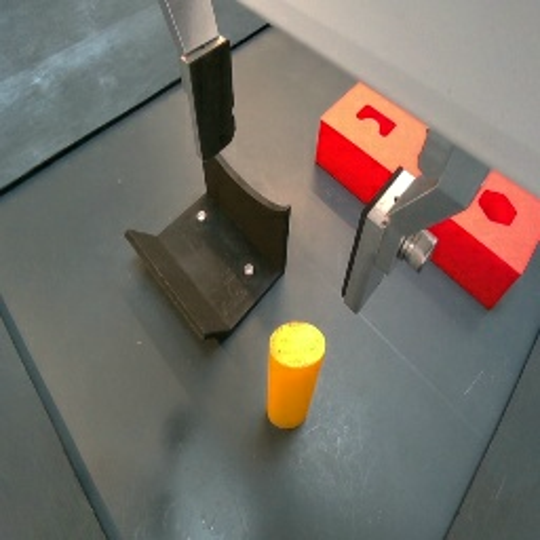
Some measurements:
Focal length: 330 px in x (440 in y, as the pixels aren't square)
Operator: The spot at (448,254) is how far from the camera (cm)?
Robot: about 33.2 centimeters
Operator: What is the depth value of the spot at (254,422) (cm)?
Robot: about 27.8 centimeters
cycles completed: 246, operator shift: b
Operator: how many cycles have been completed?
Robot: 246 cycles have been completed.
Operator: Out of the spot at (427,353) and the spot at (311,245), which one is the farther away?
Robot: the spot at (311,245)
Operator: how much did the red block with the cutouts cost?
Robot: i can't tell its price from the photo.
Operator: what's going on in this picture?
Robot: a robot gripper hovers over a dark grey surface with a yellow cylinder, a black curved bracket and a red block with shaped cutouts.
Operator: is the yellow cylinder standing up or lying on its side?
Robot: standing upright
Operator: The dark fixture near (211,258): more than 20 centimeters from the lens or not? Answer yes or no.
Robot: yes
